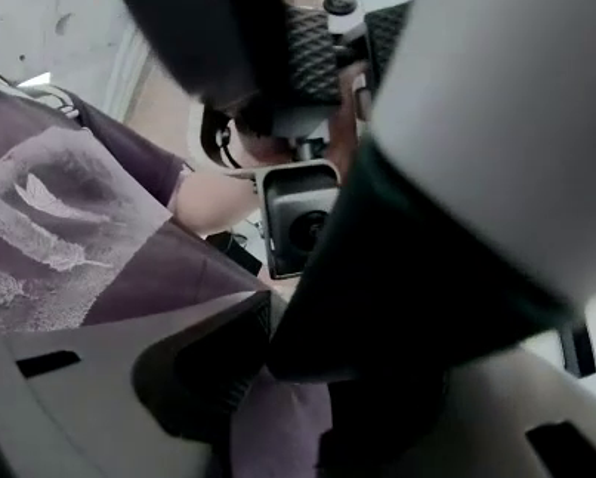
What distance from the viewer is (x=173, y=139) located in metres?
2.381

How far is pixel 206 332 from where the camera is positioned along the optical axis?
0.177ft

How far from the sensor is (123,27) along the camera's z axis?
1305 millimetres

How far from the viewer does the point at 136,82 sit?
1.979 m

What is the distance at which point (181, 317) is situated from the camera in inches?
2.35

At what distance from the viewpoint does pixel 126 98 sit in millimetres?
2113

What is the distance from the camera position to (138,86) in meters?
2.019
